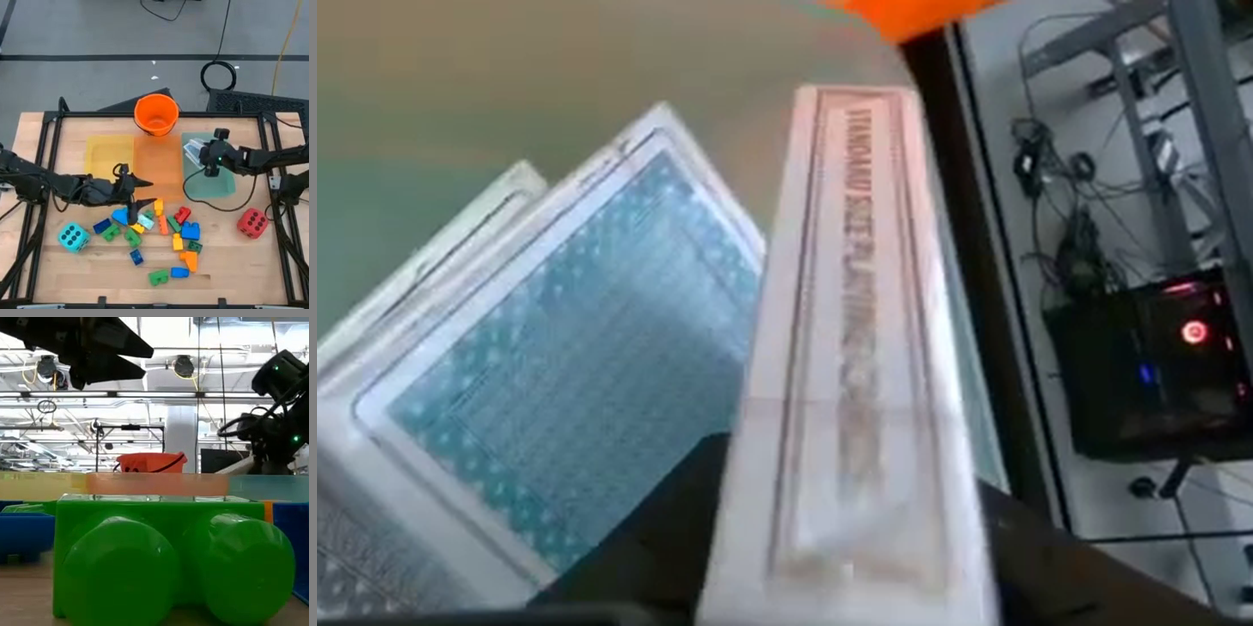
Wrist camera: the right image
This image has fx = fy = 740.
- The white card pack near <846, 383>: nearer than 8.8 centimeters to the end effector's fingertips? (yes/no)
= Yes
